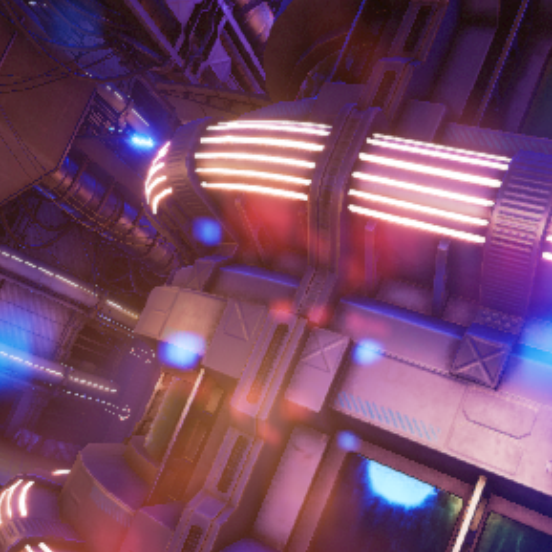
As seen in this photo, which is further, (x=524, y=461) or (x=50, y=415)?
(x=50, y=415)

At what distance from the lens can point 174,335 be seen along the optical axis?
6663 mm

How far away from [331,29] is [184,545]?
6514mm

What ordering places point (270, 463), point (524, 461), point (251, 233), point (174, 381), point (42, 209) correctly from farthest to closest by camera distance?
point (42, 209) > point (174, 381) > point (251, 233) > point (270, 463) > point (524, 461)

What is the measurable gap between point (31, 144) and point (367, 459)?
1472cm

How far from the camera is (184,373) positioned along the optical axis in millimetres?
7253

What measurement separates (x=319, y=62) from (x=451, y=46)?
89.9 inches

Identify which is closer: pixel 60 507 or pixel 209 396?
pixel 209 396

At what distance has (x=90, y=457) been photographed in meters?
7.50

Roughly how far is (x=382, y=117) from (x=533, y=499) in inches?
139

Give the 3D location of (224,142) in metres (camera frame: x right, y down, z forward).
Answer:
(-0.51, -1.28, 6.31)

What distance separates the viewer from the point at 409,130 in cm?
614

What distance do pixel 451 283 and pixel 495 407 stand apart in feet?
3.90

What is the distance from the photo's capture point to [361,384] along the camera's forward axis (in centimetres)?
551

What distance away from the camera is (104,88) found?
41.2m

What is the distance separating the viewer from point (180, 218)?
795 centimetres

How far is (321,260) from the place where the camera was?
18.9 ft

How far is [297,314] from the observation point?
5.68m

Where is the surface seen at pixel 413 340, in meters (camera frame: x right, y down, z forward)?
(1.25, 0.62, 5.47)

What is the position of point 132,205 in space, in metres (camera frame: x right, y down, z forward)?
(-5.65, -2.59, 24.85)

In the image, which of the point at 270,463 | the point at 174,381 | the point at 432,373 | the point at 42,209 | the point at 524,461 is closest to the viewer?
the point at 524,461

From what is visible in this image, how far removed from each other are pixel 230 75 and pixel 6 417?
2329 centimetres

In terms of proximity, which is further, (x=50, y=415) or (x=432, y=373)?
(x=50, y=415)
